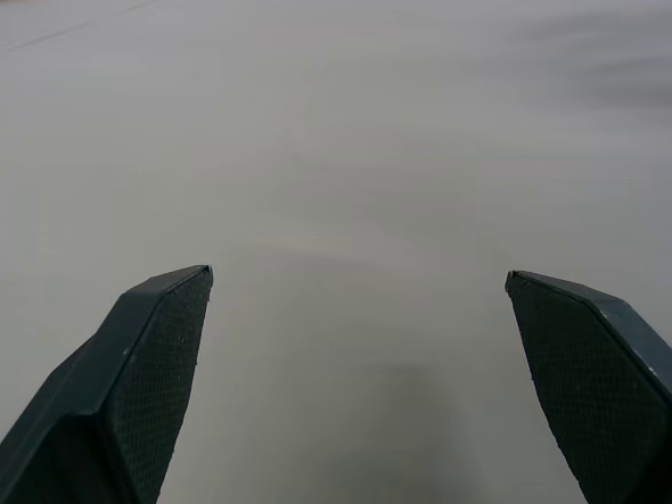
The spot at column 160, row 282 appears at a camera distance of 82mm.
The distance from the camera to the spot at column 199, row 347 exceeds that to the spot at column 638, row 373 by 32mm.
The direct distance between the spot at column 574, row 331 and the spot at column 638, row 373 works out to 15mm.
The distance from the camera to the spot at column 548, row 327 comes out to 85mm.
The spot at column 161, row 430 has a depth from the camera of 71mm.
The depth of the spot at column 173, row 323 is 76mm.
